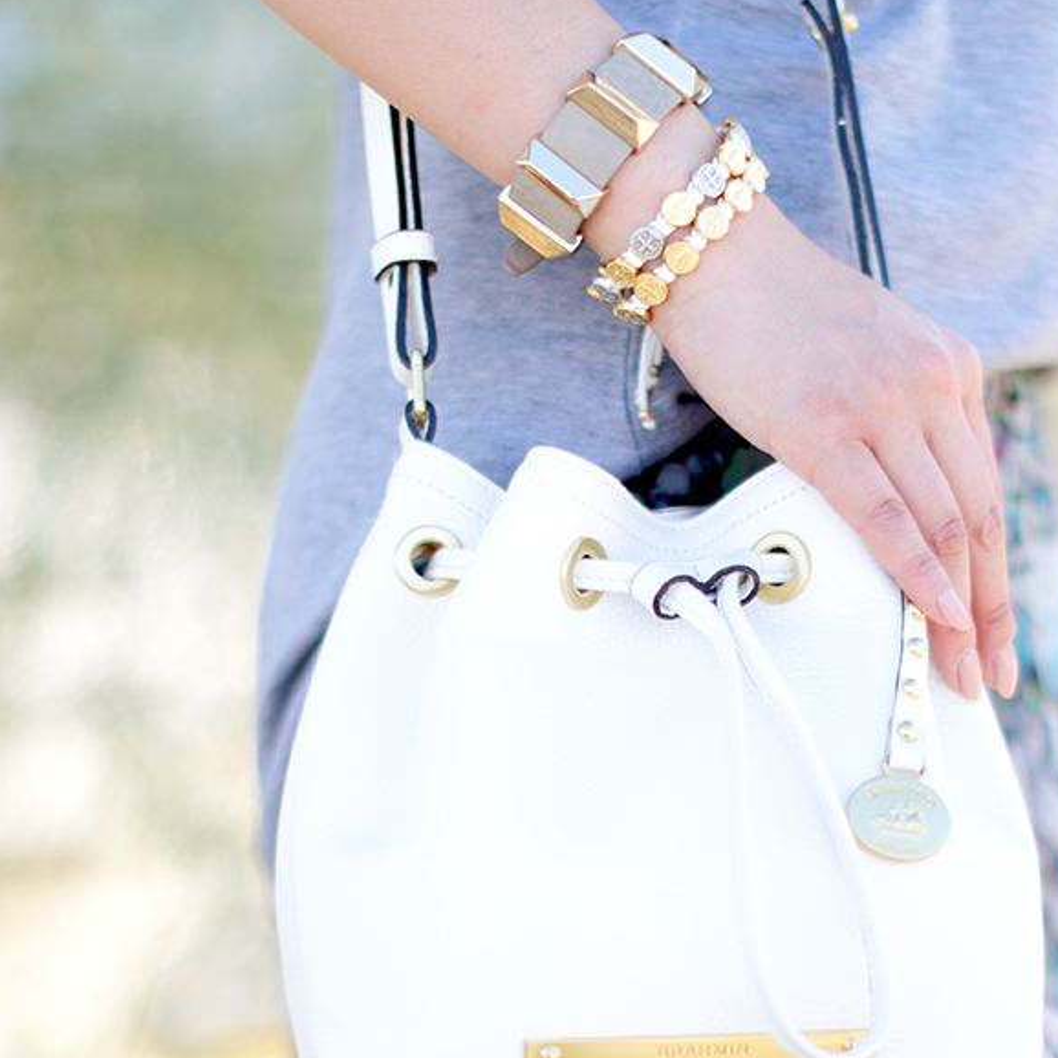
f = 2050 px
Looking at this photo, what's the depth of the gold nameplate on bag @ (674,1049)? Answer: It's roughly 62.3 centimeters from the lens.
